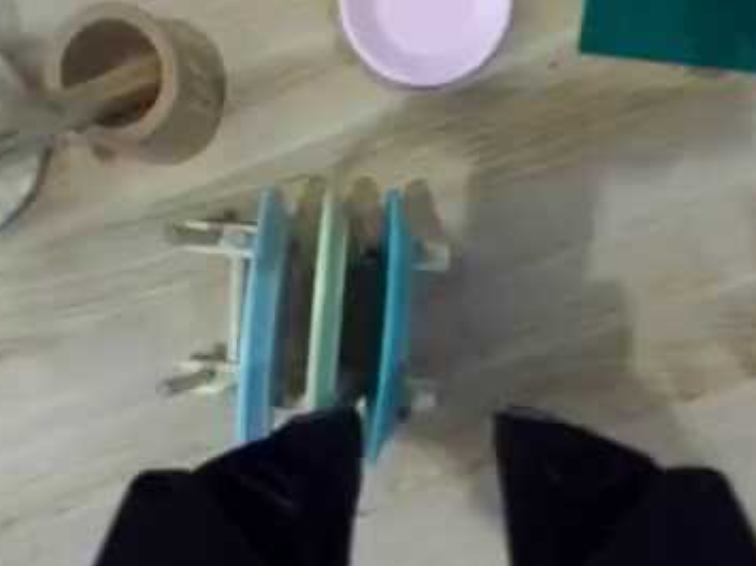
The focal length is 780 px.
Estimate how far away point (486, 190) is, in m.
0.380
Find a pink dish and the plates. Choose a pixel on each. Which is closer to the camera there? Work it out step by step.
Pink dish: pixel (426, 32), depth ≈ 36.5 cm
Plates: pixel (322, 318), depth ≈ 27.6 cm
Compare the depths: 27.6 < 36.5
Closer to the camera: plates
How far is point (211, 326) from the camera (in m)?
0.394
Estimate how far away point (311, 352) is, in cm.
27.6
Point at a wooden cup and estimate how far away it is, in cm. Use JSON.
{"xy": [139, 77], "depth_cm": 33.7}
